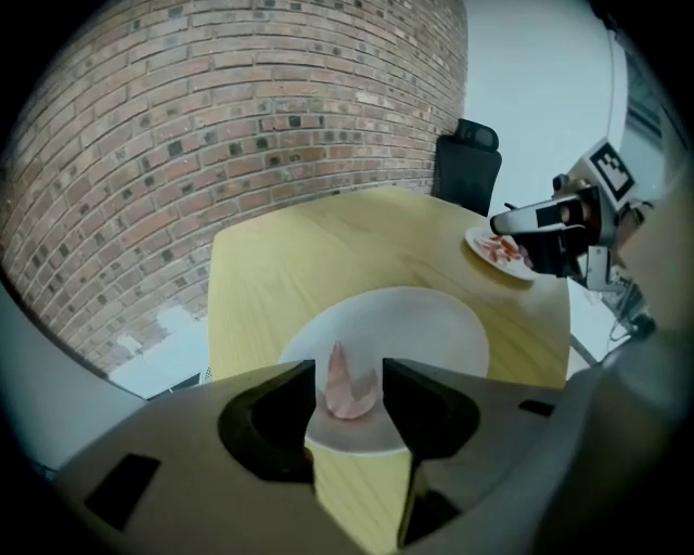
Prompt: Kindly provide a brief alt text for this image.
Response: A gripper's view of a wooden table with plates of pinkish items beside a brick wall.

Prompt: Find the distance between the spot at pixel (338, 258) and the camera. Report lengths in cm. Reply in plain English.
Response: Roughly 22.8 cm.

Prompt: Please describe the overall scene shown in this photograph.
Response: A wide-angle view from a gripper looks over a light wooden table set in a room with a brick wall. White plates holding pinkish items rest on the table, and a second gripper-like device bearing a black-and-white square marker is visible on the right. A black chair stands beyond the table.

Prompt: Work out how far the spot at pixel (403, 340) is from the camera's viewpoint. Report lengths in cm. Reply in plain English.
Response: Its depth is about 13.5 cm.

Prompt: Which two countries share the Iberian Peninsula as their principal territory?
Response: Spain and Portugal occupy most of the Iberian Peninsula.

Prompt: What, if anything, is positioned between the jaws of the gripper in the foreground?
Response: A pale pink, shrimp-like item

